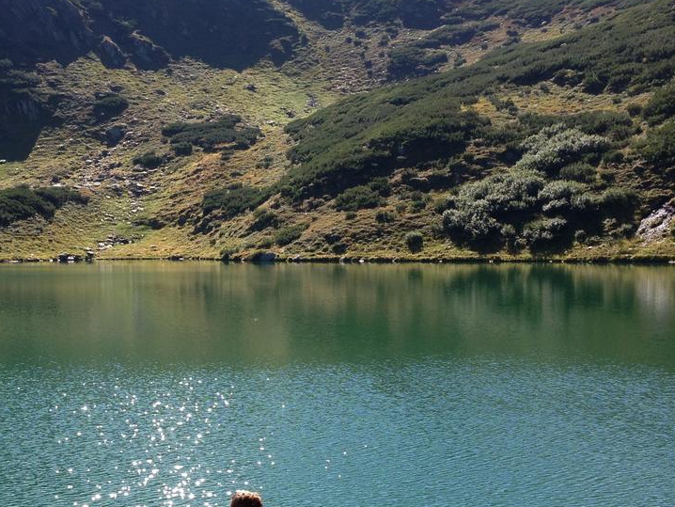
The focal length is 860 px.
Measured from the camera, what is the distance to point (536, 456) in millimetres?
27564

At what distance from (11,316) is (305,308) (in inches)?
893

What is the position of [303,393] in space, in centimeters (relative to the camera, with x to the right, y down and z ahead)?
(-151, 618, 3772)

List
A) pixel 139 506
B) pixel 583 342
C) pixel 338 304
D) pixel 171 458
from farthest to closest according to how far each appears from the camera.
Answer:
pixel 338 304 → pixel 583 342 → pixel 171 458 → pixel 139 506

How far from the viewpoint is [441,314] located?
63.2 metres

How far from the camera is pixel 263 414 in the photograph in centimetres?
3364

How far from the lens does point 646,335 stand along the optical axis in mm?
52619

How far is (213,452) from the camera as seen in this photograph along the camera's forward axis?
27732 mm

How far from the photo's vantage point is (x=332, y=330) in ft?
186

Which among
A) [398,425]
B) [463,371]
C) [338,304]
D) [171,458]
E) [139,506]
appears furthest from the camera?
[338,304]

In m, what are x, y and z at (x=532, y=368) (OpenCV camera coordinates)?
(9.65, 5.74, 43.46)

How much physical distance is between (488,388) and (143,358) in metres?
19.1

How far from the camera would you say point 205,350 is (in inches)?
1956

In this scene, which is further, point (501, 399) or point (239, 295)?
point (239, 295)

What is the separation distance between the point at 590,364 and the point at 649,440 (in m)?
14.8

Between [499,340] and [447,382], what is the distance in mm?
12588

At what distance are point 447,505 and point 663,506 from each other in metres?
5.50

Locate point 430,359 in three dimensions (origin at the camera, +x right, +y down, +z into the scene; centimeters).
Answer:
(487, 564, 4585)

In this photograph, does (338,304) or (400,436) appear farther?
(338,304)

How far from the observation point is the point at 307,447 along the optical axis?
28.7 meters

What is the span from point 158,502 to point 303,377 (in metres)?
19.2

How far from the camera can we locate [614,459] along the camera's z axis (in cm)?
2724

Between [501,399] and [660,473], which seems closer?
[660,473]
